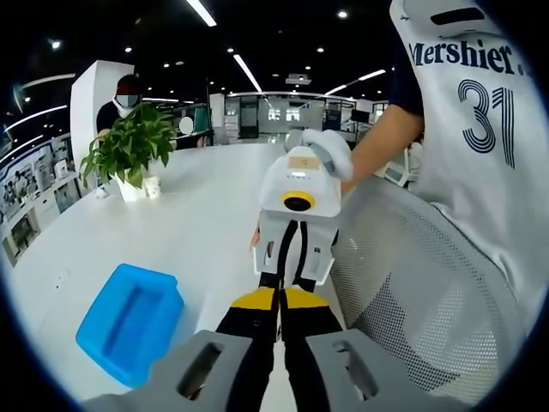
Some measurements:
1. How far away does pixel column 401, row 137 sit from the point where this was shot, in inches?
I'd estimate 9.1 in.
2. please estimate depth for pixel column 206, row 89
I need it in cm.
Looks like 145.9 cm.
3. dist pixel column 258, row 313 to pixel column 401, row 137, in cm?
Around 31.0 cm.
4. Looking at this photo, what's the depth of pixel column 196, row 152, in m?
About 1.345 m from the camera.
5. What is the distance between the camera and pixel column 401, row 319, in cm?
15.2 cm from the camera.
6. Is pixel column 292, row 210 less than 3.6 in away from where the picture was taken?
nope
